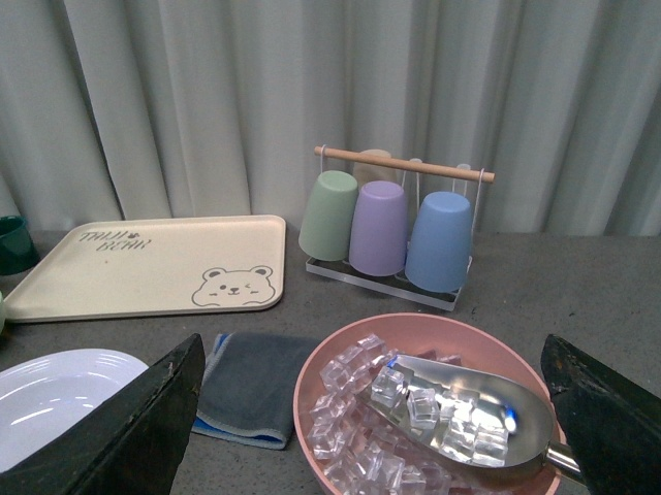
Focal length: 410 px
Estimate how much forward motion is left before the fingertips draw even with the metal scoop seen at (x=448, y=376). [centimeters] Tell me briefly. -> Around 17.3 cm forward.
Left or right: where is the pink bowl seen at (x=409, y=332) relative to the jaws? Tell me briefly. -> The pink bowl seen at (x=409, y=332)? right.
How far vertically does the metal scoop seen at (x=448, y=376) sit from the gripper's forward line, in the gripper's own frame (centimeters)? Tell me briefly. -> A correction of 19.6 cm down.
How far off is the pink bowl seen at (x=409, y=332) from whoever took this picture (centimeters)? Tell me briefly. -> About 39.9 cm.
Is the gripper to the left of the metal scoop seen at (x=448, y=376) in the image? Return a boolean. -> True
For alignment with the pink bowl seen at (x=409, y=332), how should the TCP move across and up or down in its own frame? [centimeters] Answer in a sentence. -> Shift 6.7 cm right and 19.7 cm down.
